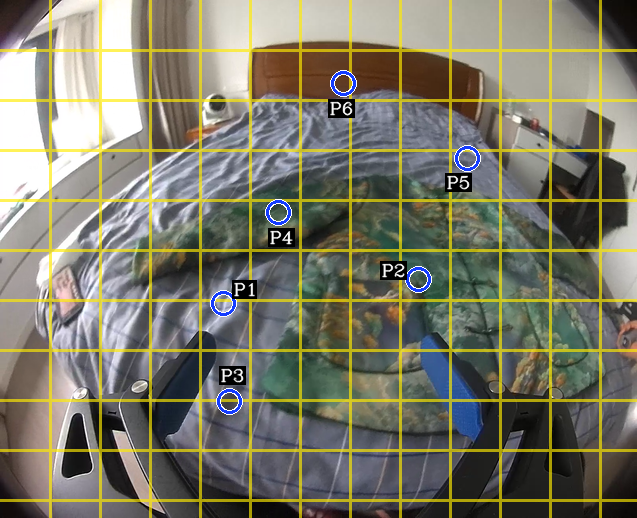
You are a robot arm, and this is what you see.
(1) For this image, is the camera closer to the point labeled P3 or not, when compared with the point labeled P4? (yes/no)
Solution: yes
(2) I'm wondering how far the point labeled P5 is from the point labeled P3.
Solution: The direct distance between the point labeled P3 and the point labeled P5 works out to 47.5 inches.
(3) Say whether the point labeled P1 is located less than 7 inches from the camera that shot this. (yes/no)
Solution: no
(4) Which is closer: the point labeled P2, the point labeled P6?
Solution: Looking at the point labeled P2 and the point labeled P6, what sits nearer the lens is the point labeled P2.
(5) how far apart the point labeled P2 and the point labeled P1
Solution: The distance of the point labeled P2 from the point labeled P1 is about 11.2 inches.
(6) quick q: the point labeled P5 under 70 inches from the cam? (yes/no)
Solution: yes
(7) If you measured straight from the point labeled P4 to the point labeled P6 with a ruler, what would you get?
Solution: The real-world distance between the point labeled P4 and the point labeled P6 is approximately 63.6 inches.
